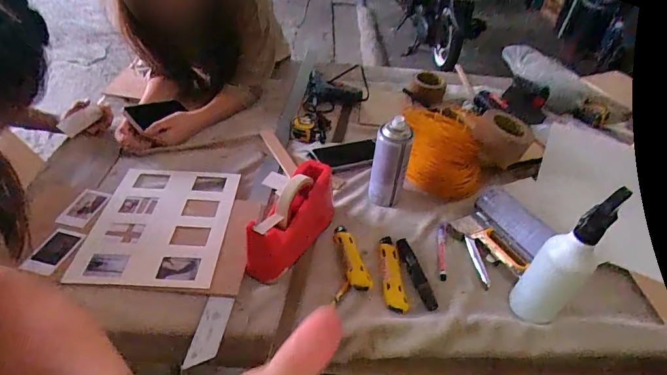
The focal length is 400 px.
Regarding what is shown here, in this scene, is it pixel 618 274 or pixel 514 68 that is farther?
pixel 514 68

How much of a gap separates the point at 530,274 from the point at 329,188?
1.155 ft

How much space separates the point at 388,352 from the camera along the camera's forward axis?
57.1 cm

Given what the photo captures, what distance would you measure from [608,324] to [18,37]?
93.9 cm

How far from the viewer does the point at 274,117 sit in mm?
976

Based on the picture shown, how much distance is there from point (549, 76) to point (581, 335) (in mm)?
734

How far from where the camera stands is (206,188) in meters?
0.821

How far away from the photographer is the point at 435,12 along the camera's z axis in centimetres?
265.7

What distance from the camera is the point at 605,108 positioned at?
112.8cm

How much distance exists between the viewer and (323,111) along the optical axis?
1.018 metres

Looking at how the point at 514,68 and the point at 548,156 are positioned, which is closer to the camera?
the point at 548,156

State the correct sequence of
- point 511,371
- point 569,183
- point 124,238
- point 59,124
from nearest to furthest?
point 511,371
point 124,238
point 59,124
point 569,183

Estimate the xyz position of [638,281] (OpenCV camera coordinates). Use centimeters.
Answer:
(51.7, 15.9, 68.4)

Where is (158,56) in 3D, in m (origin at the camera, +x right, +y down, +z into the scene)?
(-0.415, -0.311, 0.958)

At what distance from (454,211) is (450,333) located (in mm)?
262

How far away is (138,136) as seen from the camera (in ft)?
2.780

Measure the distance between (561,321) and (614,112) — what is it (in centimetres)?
78.3

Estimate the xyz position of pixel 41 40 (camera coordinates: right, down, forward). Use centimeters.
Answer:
(-37.3, -18.8, 51.6)

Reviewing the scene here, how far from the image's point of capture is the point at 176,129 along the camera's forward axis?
858 mm

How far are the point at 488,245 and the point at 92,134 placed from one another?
0.859 meters

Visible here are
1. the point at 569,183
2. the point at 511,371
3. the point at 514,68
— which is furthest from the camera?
the point at 514,68

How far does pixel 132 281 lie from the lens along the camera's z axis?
62.1cm

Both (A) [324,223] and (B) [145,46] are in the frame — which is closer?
(A) [324,223]
